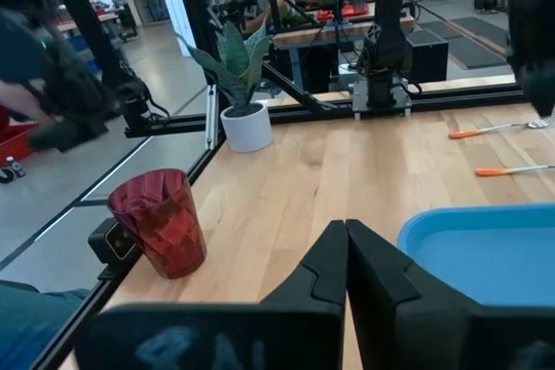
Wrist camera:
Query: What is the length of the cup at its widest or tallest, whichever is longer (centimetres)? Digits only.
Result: 13.4
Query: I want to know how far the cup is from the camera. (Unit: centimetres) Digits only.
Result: 36.9
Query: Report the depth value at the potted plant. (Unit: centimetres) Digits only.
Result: 63.5
